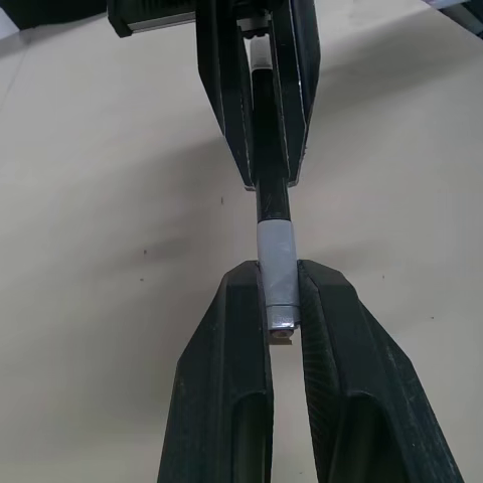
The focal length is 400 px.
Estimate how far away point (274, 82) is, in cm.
11.0
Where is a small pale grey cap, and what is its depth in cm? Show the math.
Location: (279, 264)
Edges: (272, 219), (287, 336)
Span in pixels = sqrt((287 - 272)**2 + (336 - 219)**2) = 118 px
True span ~ 2.9 cm
Distance = focal length * true span / span in pixels = 400 * 2.9 / 118 = 9.8 cm
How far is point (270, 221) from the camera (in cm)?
9.9
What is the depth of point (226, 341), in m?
0.067
